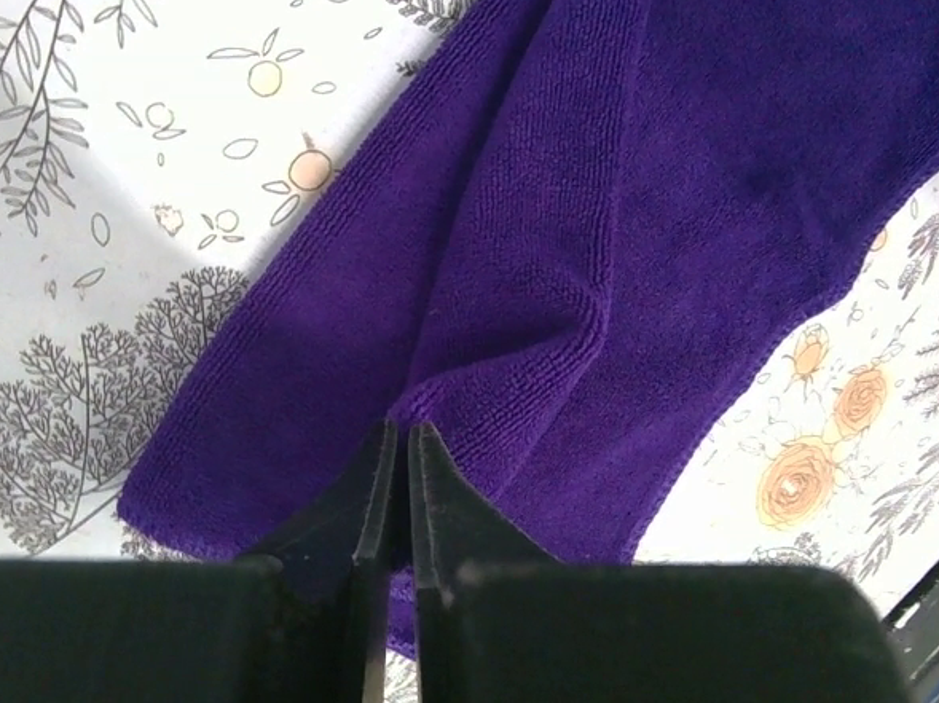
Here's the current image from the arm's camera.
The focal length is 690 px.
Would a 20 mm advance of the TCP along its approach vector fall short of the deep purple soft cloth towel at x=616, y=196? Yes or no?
Yes.
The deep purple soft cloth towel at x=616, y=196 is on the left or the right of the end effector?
right
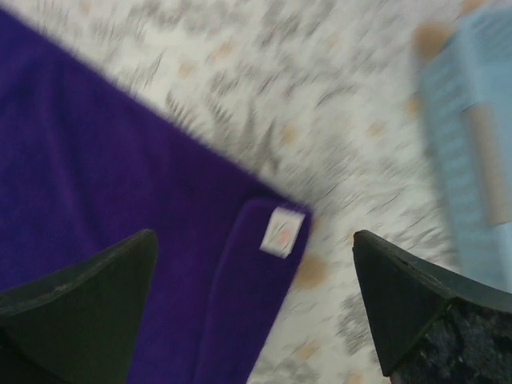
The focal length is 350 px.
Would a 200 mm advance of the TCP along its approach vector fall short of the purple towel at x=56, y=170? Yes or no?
No.
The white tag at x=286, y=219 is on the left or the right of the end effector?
right
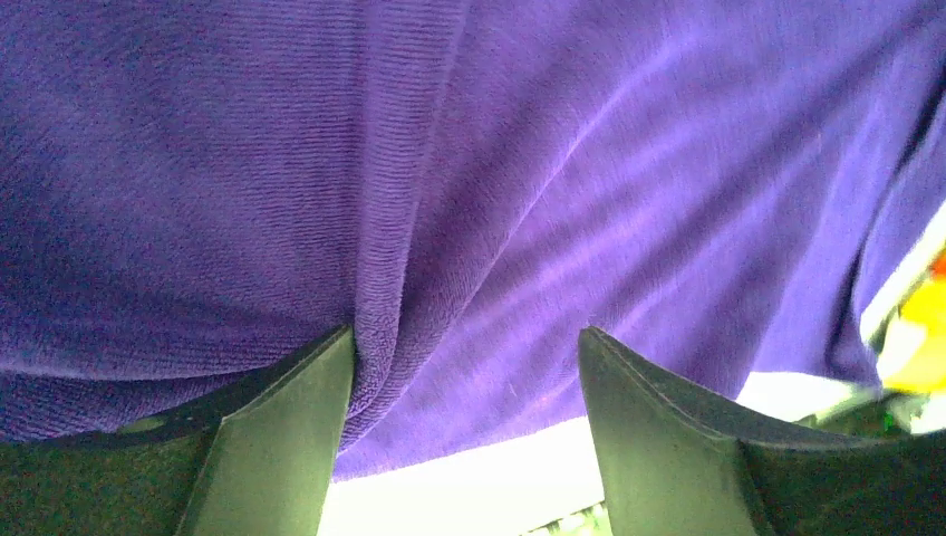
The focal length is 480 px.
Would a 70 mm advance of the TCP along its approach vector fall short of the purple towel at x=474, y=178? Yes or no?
No.
